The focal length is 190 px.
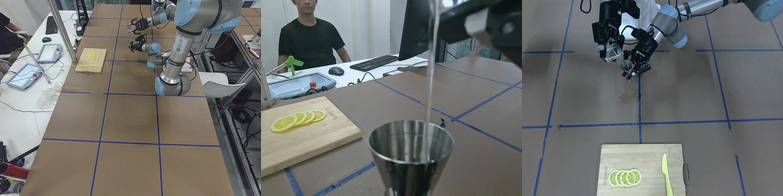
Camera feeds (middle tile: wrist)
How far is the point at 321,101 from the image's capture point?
22.20 inches

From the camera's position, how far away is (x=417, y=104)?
595 millimetres

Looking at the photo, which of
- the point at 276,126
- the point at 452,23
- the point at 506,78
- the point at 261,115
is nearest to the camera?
the point at 452,23

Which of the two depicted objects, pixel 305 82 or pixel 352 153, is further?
pixel 305 82

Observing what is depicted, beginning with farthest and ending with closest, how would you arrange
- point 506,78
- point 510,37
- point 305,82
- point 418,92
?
point 305,82, point 506,78, point 418,92, point 510,37

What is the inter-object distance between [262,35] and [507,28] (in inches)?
99.29

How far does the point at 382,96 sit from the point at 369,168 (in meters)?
0.326

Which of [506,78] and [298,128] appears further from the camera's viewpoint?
[506,78]

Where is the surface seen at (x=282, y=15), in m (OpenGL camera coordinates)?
(-1.223, 0.928, -2.102)

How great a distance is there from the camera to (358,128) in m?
0.441

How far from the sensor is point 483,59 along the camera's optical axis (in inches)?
45.32

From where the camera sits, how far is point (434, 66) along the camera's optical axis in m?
0.998

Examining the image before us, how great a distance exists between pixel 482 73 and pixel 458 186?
72.3 centimetres

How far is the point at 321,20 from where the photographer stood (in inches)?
66.40

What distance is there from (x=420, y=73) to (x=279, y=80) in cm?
71.5

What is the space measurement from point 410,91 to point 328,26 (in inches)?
52.78

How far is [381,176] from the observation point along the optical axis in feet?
0.752

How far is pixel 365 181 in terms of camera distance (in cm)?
32.6

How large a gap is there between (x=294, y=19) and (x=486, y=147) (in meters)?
1.740

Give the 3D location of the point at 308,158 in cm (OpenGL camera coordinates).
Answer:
(-16.3, -11.7, -37.1)

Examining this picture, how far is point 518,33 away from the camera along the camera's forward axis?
0.110 meters

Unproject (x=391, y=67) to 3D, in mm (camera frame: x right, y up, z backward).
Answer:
(-3, 218, -1330)

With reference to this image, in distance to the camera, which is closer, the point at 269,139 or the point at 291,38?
the point at 269,139
